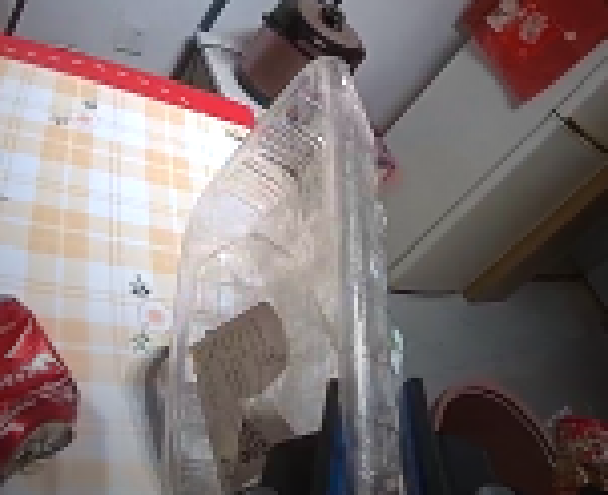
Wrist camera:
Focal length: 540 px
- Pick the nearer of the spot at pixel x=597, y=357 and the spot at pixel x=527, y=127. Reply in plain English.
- Between the spot at pixel x=597, y=357 and the spot at pixel x=527, y=127, the one more in the foreground is the spot at pixel x=527, y=127.
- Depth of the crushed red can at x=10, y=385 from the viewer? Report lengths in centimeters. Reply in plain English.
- Looking through the camera, the crushed red can at x=10, y=385 is about 26.9 cm away.
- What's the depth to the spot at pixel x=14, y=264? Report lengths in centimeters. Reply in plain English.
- Seen from the camera, the spot at pixel x=14, y=264 lies at a depth of 35.7 cm.
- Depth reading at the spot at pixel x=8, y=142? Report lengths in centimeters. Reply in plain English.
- As far as I can tell, the spot at pixel x=8, y=142 is 42.0 cm from the camera.
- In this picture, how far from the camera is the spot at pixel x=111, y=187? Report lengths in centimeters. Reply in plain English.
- Relative to the camera, the spot at pixel x=111, y=187 sits at a depth of 46.1 cm.
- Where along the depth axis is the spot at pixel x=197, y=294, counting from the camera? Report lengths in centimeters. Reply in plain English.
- The spot at pixel x=197, y=294 is at a depth of 17.9 cm.
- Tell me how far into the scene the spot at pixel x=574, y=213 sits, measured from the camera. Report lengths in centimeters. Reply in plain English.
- The camera is separated from the spot at pixel x=574, y=213 by 183.5 cm.
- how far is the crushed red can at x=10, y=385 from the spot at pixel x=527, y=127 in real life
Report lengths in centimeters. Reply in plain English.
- The crushed red can at x=10, y=385 lies at a distance from the spot at pixel x=527, y=127 of about 153.1 cm.
